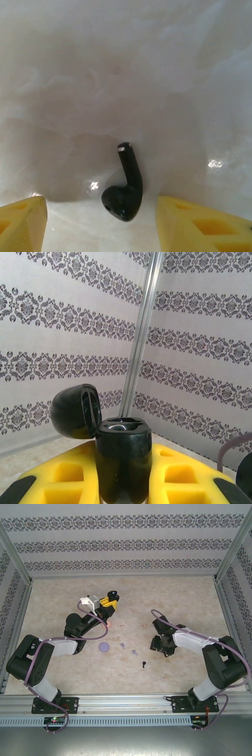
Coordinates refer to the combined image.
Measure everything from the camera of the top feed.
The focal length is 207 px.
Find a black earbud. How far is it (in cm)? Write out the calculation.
Position in the image: (125, 194)
Edges: (116, 217), (135, 157)
Span in pixels = sqrt((135 - 116)^2 + (217 - 157)^2) = 63 px
Physical span: about 2.7 cm
Depth = focal length * physical span / span in pixels = 207 * 2.7 / 63 = 8.9 cm
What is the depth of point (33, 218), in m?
0.08
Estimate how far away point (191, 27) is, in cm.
7.1
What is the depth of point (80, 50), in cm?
7.8
